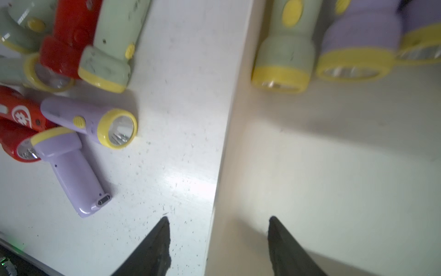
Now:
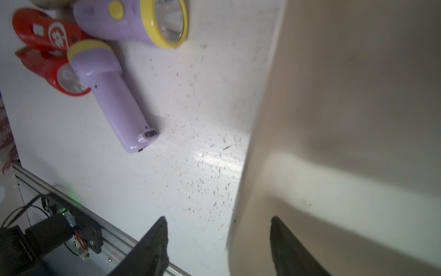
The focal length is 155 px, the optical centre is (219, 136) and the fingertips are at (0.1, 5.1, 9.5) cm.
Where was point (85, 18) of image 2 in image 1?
[50, 116]
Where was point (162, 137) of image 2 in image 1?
[114, 200]
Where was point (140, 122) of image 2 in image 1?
[95, 191]
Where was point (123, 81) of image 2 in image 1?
[82, 154]
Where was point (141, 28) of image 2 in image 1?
[96, 140]
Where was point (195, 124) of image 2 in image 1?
[142, 193]
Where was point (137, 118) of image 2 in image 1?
[92, 188]
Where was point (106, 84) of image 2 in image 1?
[65, 163]
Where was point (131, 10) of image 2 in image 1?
[89, 129]
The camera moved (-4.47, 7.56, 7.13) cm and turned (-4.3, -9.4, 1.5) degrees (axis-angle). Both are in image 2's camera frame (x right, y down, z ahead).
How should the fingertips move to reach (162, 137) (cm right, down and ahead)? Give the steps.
In image 1: (114, 200)
Lens distortion: small, but non-square pixels can throw off triangulation
Depth ≈ 19.9 cm
Right of the camera = (x − centre x) × depth ÷ focal length = (162 − 219) × 19.9 ÷ 155 = -7.3 cm
Down from the camera = (y − centre y) × depth ÷ focal length = (137 − 136) × 19.9 ÷ 155 = 0.1 cm
Offset = (right, down, depth) − fingertips = (-7.3, 0.1, 19.9) − (0.1, 5.1, 9.5) = (-7.4, -5.0, 10.4) cm
Between the fingers? no
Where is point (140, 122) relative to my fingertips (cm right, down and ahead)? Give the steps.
In image 1: (95, 191)
Lens distortion: small, but non-square pixels can throw off triangulation
Depth ≈ 18.2 cm
Right of the camera = (x − centre x) × depth ÷ focal length = (140 − 219) × 18.2 ÷ 155 = -9.3 cm
Down from the camera = (y − centre y) × depth ÷ focal length = (122 − 136) × 18.2 ÷ 155 = -1.6 cm
Offset = (right, down, depth) − fingertips = (-9.3, -1.6, 18.2) − (0.1, 5.1, 9.5) = (-9.4, -6.7, 8.7) cm
Between the fingers? no
